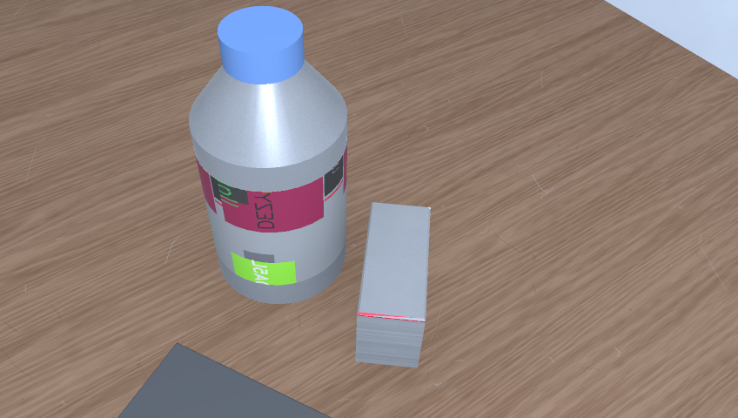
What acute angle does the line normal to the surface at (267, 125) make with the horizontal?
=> Approx. 36°
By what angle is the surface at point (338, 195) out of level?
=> Approx. 90°
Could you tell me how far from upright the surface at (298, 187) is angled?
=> Approx. 1°
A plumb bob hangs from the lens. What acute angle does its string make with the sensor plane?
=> Approx. 48°
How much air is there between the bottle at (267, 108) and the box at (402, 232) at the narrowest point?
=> Approx. 1.1 cm
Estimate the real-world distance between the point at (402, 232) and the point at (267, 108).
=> Approx. 8.5 cm
